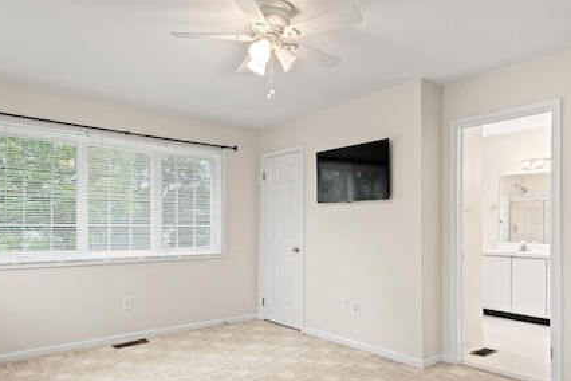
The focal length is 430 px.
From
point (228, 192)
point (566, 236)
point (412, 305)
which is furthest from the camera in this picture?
point (228, 192)

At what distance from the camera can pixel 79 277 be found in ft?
13.8

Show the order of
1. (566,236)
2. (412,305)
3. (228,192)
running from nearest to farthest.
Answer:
(566,236), (412,305), (228,192)

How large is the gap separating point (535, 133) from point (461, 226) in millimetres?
3012

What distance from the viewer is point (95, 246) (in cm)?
438

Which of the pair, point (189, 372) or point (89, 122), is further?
point (89, 122)

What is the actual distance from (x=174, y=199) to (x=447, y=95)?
310 cm

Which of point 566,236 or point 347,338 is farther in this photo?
point 347,338

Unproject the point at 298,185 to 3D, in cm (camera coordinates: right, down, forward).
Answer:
(15, -5, 509)

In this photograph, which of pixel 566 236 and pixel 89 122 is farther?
pixel 89 122

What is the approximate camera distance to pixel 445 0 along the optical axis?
249 cm

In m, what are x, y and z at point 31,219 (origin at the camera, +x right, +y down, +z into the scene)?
(-2.36, 0.27, 3.99)

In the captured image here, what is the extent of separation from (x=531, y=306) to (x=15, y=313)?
5686 millimetres

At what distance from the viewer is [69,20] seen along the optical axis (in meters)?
2.76

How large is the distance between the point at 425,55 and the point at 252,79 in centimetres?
144

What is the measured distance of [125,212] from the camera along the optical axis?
460 centimetres

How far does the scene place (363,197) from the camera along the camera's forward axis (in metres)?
4.22

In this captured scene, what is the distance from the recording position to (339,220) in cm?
453

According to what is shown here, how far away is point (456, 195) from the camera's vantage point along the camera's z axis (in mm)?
3873

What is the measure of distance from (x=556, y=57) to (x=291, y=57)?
2.04 m

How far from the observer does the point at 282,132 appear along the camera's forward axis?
5.36 meters

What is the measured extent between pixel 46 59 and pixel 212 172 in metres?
2.32

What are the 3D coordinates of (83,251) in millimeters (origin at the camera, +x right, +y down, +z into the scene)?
(-2015, 614, 4278)
